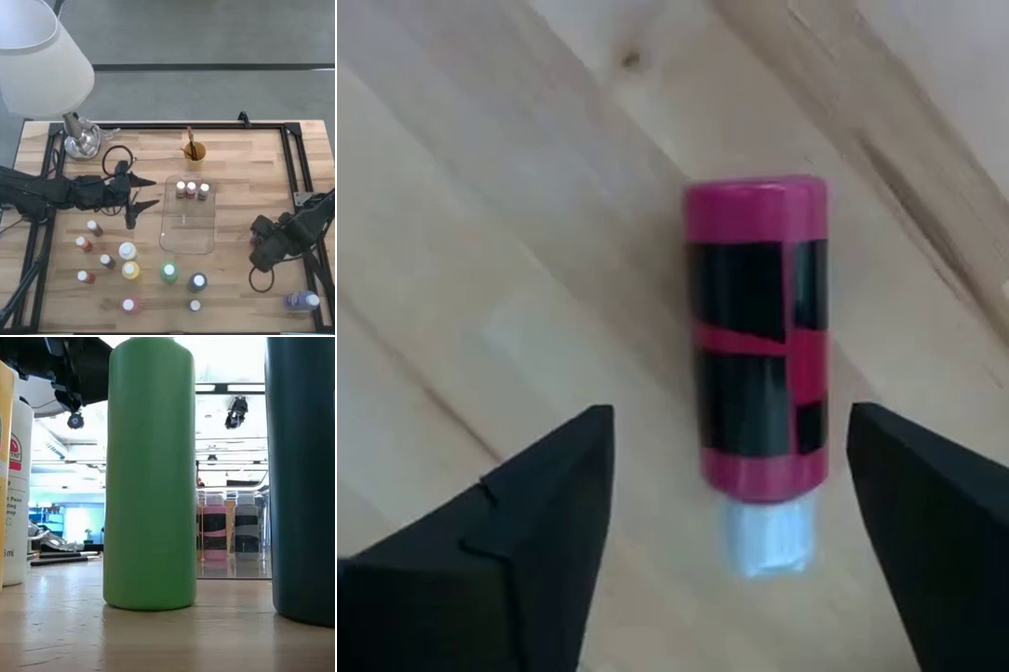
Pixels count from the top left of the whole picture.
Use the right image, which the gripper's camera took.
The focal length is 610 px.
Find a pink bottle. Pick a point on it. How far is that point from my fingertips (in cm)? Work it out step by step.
Where the fingertips would meet: at (747, 436), depth ≈ 10.9 cm
Pink bottle: at (757, 359), depth ≈ 13.7 cm
Ahead = object depth − fingertip depth = 13.7 − 10.9 = 2.8 cm
Right of the fingertips ≈ 0.5 cm
Down from the fingertips ≈ -1.2 cm
Straight-line distance = √(ahead² + right² + down²) = √(2.8² + 0.5² + (-1.2)²) = 3.1 cm
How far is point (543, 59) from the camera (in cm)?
15.1
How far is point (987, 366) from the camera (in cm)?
17.1
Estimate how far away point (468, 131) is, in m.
0.15
